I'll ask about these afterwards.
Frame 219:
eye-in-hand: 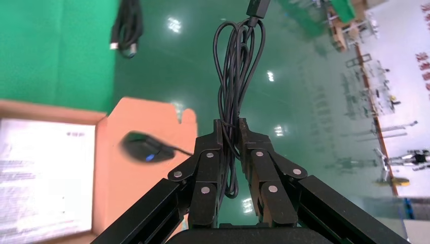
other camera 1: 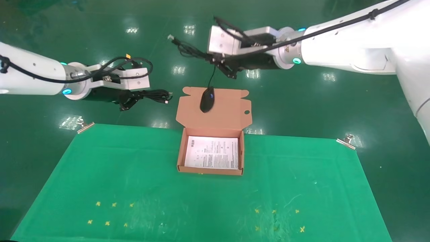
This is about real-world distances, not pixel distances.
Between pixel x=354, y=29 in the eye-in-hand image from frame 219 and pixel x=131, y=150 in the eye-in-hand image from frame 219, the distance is 3.9 m.
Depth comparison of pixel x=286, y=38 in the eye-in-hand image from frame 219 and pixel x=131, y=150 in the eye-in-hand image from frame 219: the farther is pixel x=286, y=38 in the eye-in-hand image from frame 219.
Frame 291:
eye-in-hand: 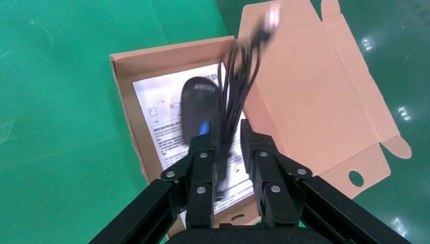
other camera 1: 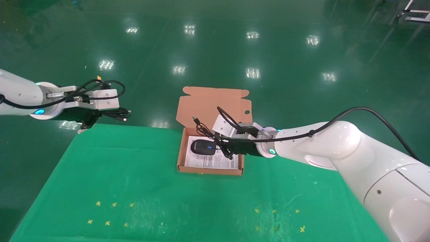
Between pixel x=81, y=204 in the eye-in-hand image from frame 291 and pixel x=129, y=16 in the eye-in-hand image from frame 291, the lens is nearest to pixel x=81, y=204 in the eye-in-hand image from frame 291.
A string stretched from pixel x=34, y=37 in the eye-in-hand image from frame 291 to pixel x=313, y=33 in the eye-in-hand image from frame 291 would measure 0.4 m.
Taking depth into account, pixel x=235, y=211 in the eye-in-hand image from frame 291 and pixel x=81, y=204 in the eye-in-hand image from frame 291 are 0.2 m apart.
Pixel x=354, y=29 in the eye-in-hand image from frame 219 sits 3.3 m from the camera.
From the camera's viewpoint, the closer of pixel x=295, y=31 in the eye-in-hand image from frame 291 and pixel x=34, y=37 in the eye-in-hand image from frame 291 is pixel x=34, y=37 in the eye-in-hand image from frame 291.
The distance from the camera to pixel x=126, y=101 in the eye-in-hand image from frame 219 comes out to 0.5 m.
